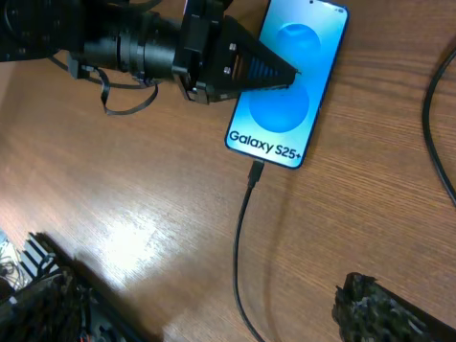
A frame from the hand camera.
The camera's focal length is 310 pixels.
<question>How far are the pincers' tips from the phone? Use centimeters. A rough figure will do. Digits only.</question>
<answer>23</answer>
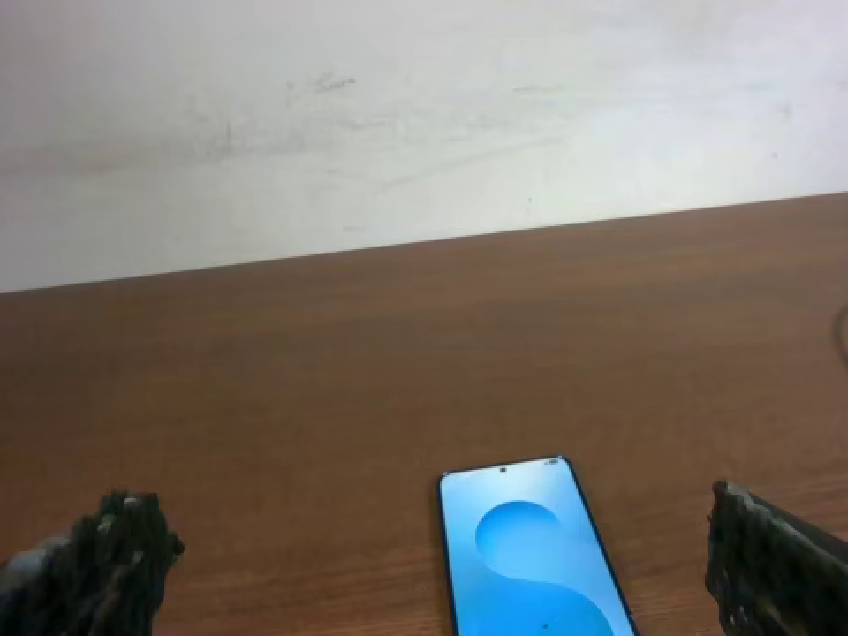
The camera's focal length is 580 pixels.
<question>How far are the pincers' tips from the phone? Use centimeters. A rough figure will do. Digits only.</question>
<answer>19</answer>
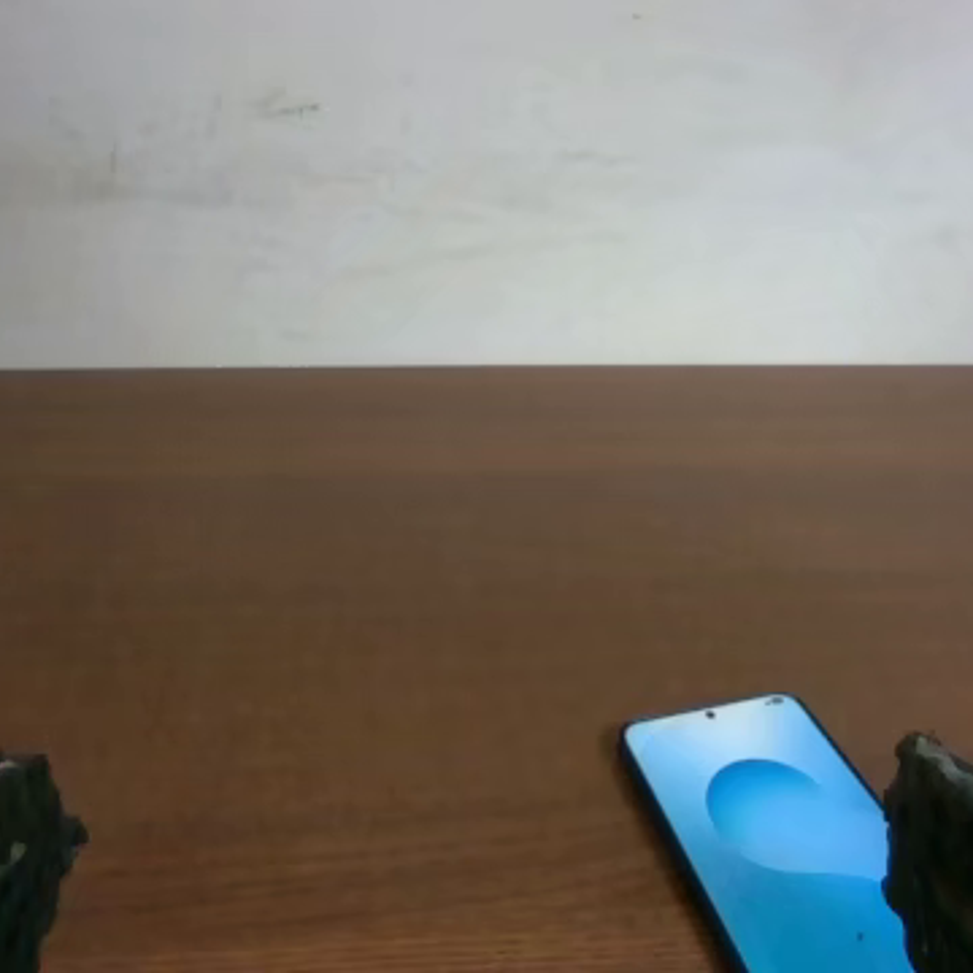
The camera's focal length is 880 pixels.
<question>How far are the pincers' tips from the phone? Use centimeters. A rough figure will do. Digits only.</question>
<answer>24</answer>
